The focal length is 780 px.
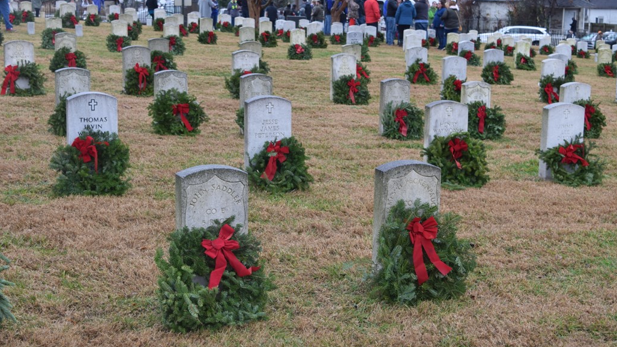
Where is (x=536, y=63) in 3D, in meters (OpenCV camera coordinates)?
(7.90, -3.81, 27.01)

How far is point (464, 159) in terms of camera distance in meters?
9.33

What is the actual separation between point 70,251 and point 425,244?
299cm

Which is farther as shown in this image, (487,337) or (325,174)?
(325,174)

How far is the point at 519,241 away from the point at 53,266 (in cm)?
406

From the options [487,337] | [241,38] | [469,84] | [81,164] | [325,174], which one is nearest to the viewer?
[487,337]

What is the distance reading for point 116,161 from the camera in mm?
8377

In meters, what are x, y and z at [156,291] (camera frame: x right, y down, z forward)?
(-1.04, 0.81, 5.32)

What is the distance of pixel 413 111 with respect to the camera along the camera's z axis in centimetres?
1241

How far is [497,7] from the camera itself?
65.4 m

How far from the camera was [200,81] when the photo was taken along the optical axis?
1773cm

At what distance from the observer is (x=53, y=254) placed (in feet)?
21.1

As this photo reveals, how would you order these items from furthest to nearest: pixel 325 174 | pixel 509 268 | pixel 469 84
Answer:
pixel 469 84 → pixel 325 174 → pixel 509 268

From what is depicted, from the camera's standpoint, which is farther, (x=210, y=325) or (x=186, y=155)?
(x=186, y=155)

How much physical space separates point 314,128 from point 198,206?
311 inches

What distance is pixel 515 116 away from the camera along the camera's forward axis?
15.2m

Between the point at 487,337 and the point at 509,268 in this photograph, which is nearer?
the point at 487,337

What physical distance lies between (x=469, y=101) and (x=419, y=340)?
805 cm

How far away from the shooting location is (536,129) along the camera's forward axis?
13.9 meters

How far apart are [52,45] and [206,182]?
58.9 feet

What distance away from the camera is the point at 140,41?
24979 mm

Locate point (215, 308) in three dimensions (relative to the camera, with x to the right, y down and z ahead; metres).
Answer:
(-0.61, 0.88, 5.09)

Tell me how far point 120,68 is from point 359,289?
47.0 ft
